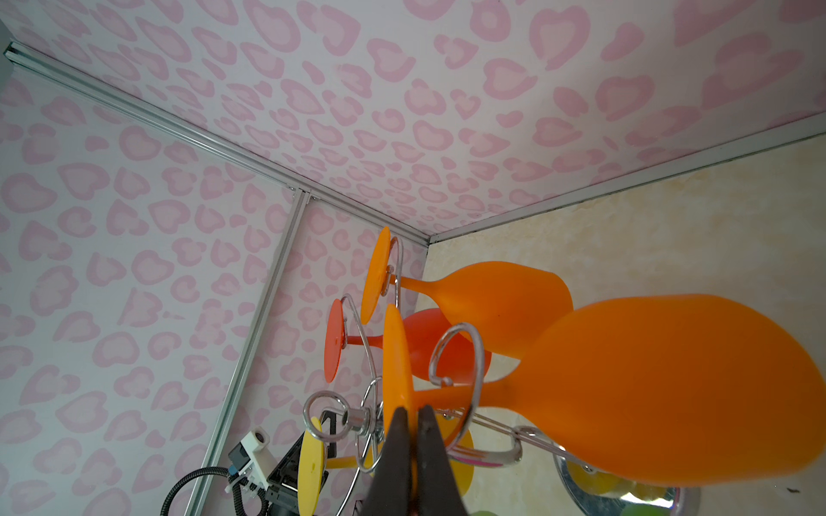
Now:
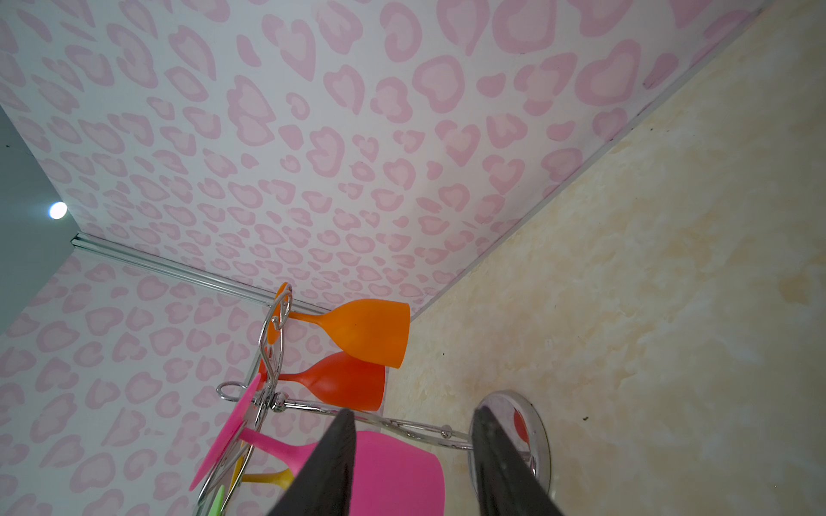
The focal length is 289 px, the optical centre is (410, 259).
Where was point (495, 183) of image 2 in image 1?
[710, 88]
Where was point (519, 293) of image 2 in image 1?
[678, 270]
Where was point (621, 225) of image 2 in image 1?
out of view
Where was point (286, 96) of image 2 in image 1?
out of view
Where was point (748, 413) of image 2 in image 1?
out of view
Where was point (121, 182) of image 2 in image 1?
out of view
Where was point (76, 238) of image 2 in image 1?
[11, 49]
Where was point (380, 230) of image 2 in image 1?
[470, 124]
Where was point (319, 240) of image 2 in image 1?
[374, 121]
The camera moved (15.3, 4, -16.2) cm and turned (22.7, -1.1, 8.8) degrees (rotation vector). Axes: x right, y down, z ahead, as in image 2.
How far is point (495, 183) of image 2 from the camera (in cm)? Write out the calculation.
Match in image 1: (710, 88)
Lens distortion: small, but non-square pixels can throw off triangulation
Estimated depth ≈ 51.4 cm
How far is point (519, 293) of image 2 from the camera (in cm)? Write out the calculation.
Match in image 1: (678, 270)
Lens distortion: small
With the camera's turn undone = (678, 270) rotated by (-22.7, 1.1, -8.8) degrees = (715, 346)
Parallax in x = 715 − 519 = 196 px
Pixels from centre = 715 − 410 = 305 px
Depth = (focal length × move right − pixels from centre × move ahead) ÷ parallax = (289 × 15.3 − 305 × (-16.2)) ÷ 196 = (4421.7 − (-4941)) ÷ 196 = 9362.7 ÷ 196 = 47.8 cm
